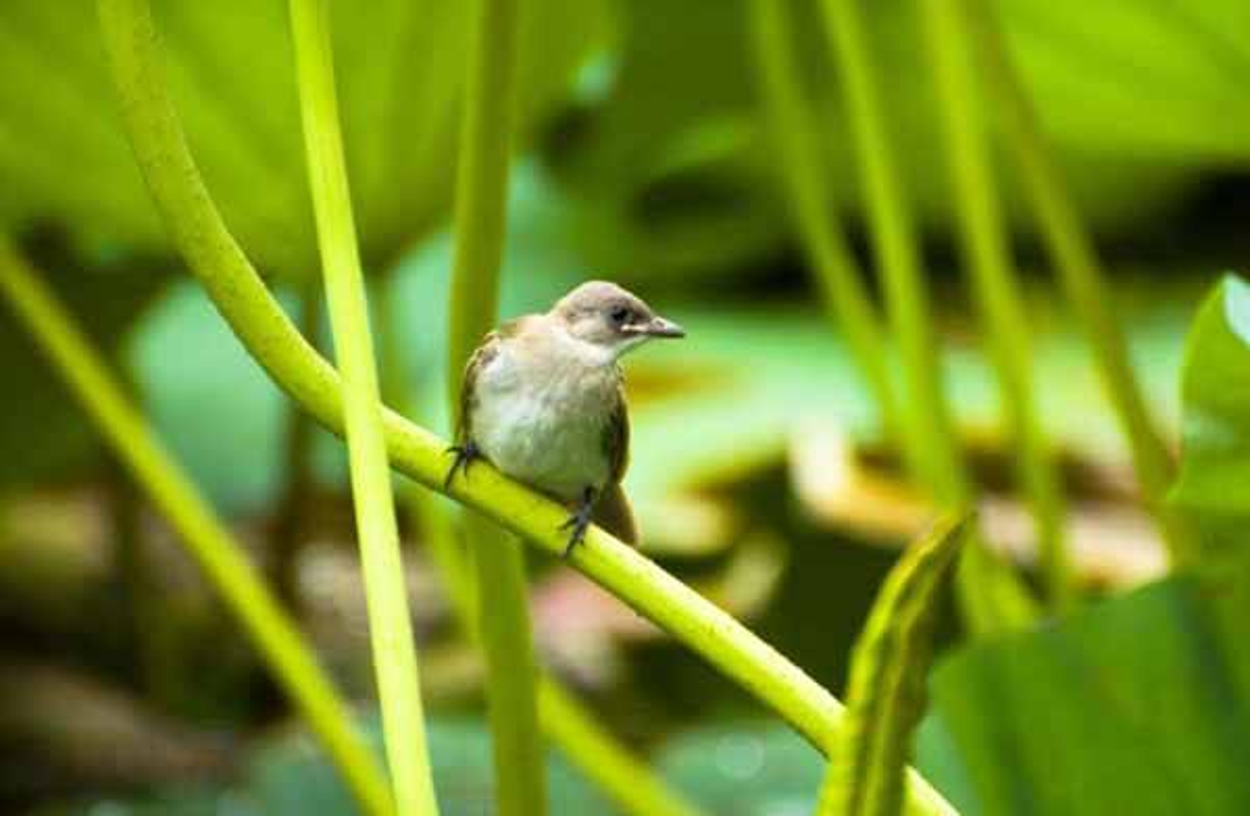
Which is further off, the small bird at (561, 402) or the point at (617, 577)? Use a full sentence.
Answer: Comparing the small bird at (561, 402) with the point at (617, 577), the object at greater depth is the small bird at (561, 402).
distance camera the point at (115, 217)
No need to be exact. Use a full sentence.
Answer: From the lens, the point at (115, 217) is about 141 centimetres away.
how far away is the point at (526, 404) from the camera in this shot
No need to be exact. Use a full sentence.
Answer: The distance from the camera to the point at (526, 404) is 111 centimetres.
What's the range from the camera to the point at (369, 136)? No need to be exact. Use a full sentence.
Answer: The point at (369, 136) sits 132 centimetres from the camera.
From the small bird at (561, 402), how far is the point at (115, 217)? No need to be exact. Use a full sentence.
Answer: Taking depth into account, the small bird at (561, 402) and the point at (115, 217) are 35 centimetres apart.
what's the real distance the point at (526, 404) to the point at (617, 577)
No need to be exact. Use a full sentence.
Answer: The point at (526, 404) and the point at (617, 577) sit about 22 centimetres from each other.
